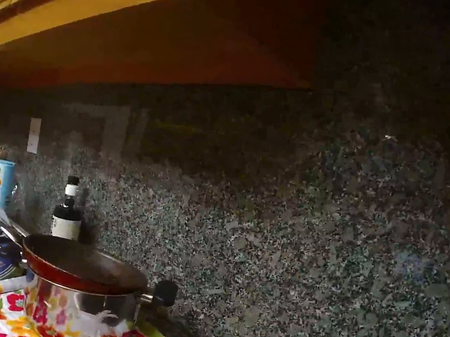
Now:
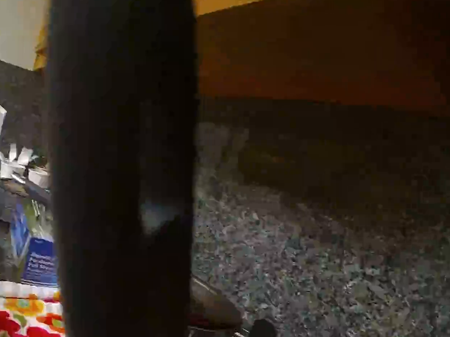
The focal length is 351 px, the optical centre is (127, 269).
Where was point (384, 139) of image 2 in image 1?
[246, 111]
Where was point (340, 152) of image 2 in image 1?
[212, 127]
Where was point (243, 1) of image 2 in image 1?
[105, 10]
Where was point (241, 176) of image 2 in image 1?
[139, 157]
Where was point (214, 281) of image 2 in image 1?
[125, 254]
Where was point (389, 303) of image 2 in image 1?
[264, 249]
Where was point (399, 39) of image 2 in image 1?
[237, 31]
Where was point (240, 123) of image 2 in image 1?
[128, 108]
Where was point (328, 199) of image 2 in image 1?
[207, 169]
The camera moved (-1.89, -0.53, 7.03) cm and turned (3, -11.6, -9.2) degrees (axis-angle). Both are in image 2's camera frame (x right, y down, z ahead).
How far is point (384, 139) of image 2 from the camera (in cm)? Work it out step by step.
In image 1: (246, 111)
Lens distortion: too large to triangulate
Estimated depth ≈ 44.7 cm
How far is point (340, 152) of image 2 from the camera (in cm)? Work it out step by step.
In image 1: (212, 127)
Lens distortion: too large to triangulate
Estimated depth ≈ 50.8 cm
